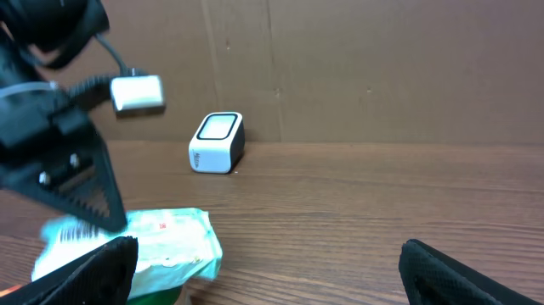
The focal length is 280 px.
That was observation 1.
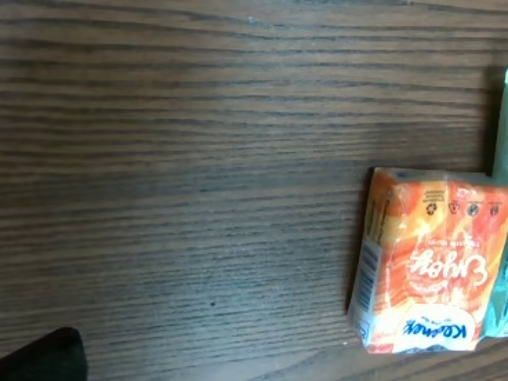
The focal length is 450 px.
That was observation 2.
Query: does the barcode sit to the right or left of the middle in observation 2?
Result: Right.
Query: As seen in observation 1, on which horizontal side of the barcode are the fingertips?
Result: Right.
